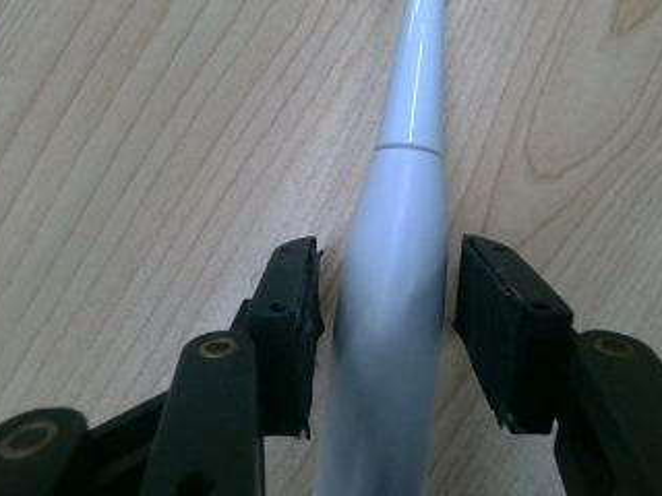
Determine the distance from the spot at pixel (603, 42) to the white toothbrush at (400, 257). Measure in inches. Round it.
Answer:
around 3 inches
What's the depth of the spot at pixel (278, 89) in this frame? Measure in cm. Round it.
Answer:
around 12 centimeters
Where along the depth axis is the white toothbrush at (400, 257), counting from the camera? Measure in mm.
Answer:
around 88 millimeters
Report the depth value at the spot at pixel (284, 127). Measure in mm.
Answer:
around 122 millimeters
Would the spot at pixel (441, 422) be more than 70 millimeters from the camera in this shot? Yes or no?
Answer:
yes
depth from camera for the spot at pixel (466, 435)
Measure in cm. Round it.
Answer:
around 11 centimeters
